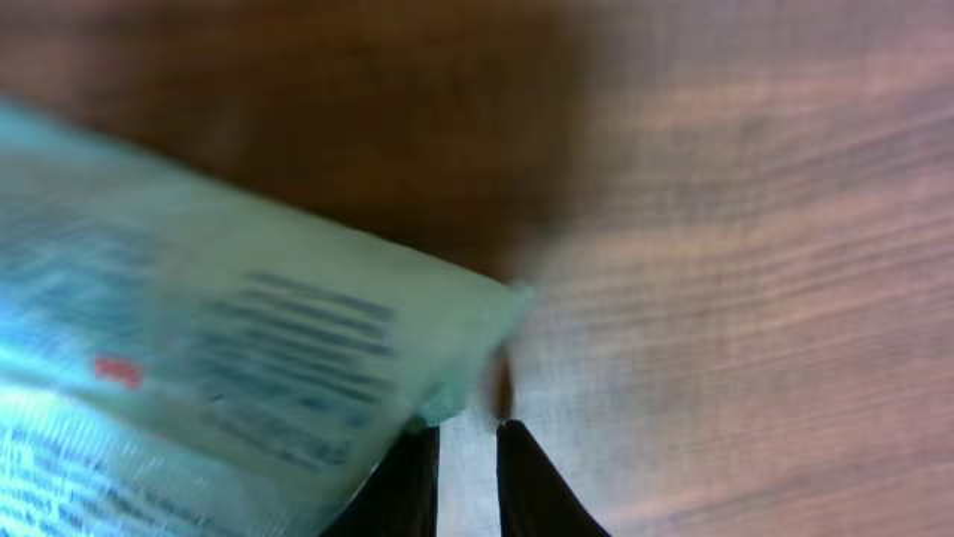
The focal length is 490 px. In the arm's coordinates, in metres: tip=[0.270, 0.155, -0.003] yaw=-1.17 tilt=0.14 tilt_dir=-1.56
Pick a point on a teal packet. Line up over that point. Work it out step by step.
Teal packet: pixel (233, 337)
Going straight down, the gripper lands at: (468, 423)
Error right in the image ≈ -0.040 m
Error up in the image ≈ 0.026 m
Image right, in the arm's axes = (cos(yaw), sin(yaw)) = (cos(-1.17), sin(-1.17)) = (0.390, -0.921)
Image up, in the arm's axes = (-sin(yaw), cos(yaw)) = (0.921, 0.390)
Move = error right × image right + error up × image up = -0.040 × (0.390, -0.921) + 0.026 × (0.921, 0.390) = (0.008, 0.047) m
Goal = tip + move = (0.270, 0.155) + (0.008, 0.047) = (0.278, 0.202) m
Distance to move = √(0.008² + 0.047²) = 0.048 m
Lined up before the move (within 0.02 m)? 0.048 ≥ 0.02, so no
